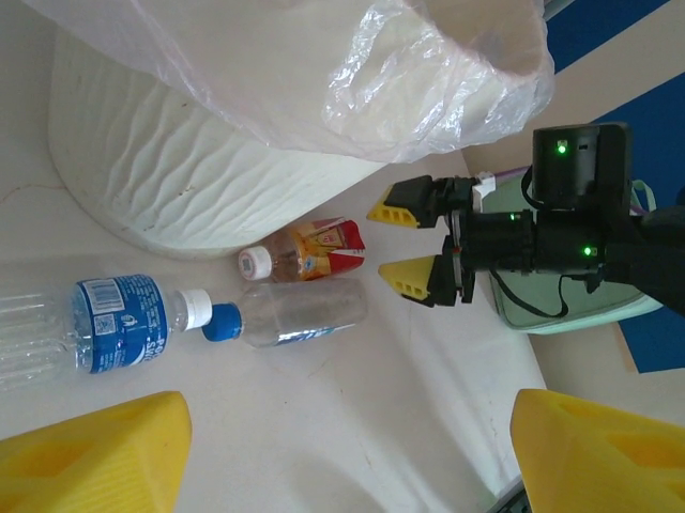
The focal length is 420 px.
Work out how far the bottle at pixel <276, 314> is from the label at pixel <124, 305>. Round it. Tell me briefly.
0.12m or so.
Width across the bottle at pixel <276, 314>, please. Round it. Tell me briefly.
Just about 0.05m.
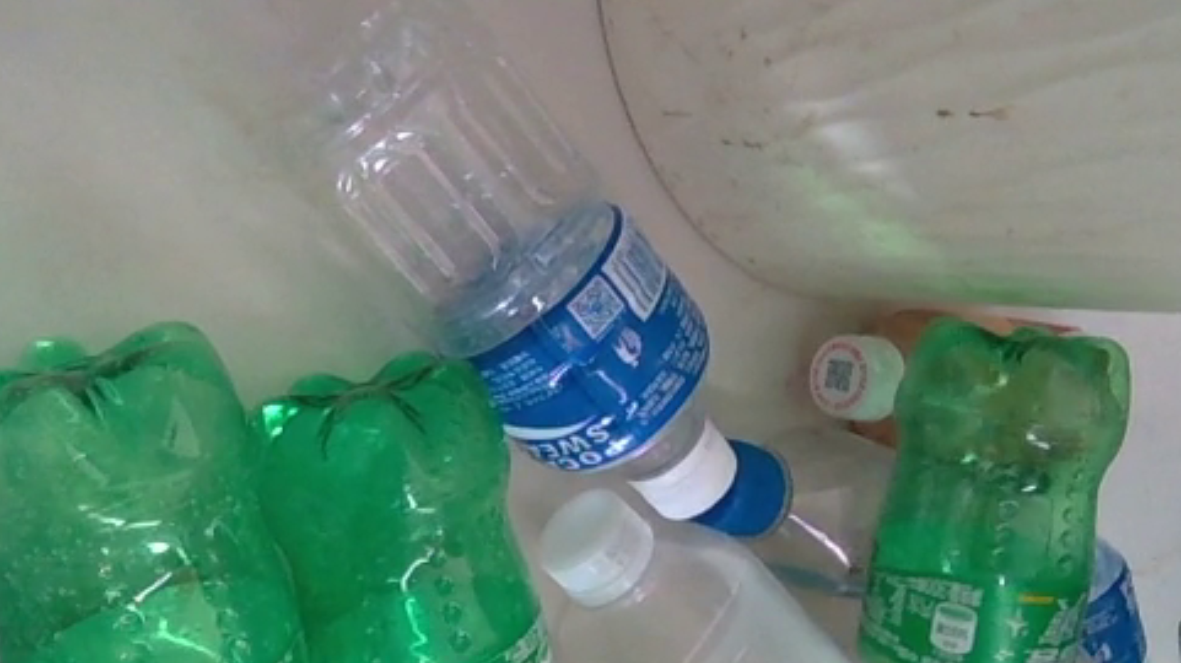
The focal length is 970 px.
Work out how far the green Sprite bottle at pixel <1007, 418> is from the white cap at pixel <600, 546>. Round it. Tell me briefly.
0.12m or so.
Width across the white cap at pixel <600, 546>, please. Round it. Tell me briefly.
Just about 0.03m.
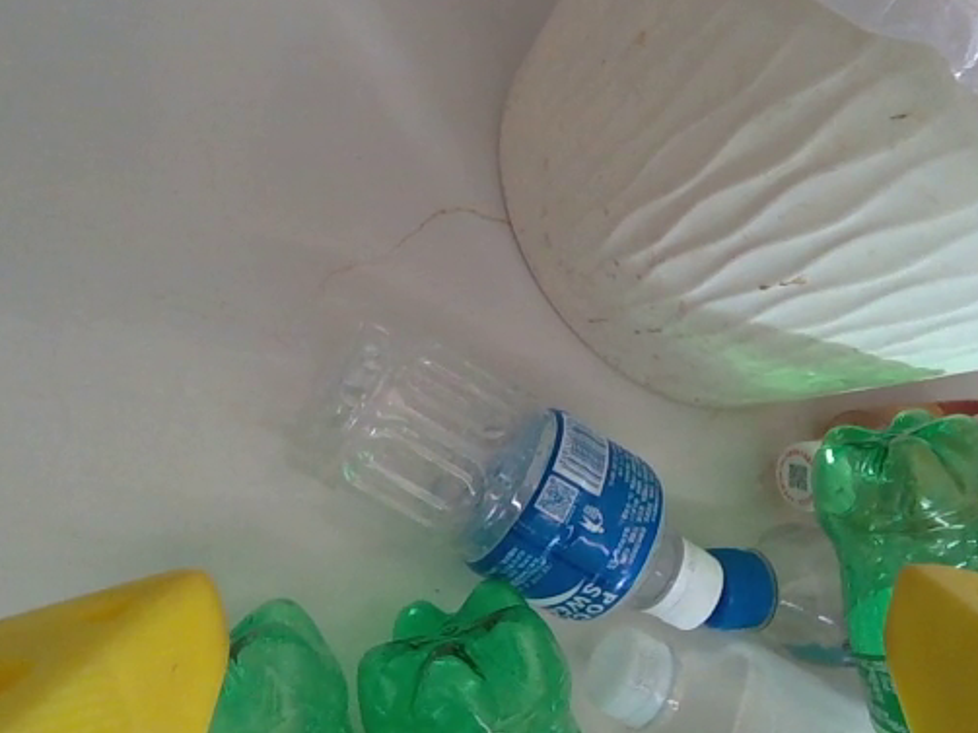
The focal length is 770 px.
Work out how far the white cap at pixel <632, 665> is from the bottle at pixel <465, 698>. Round it. Tell me briefly.
0.07m or so.
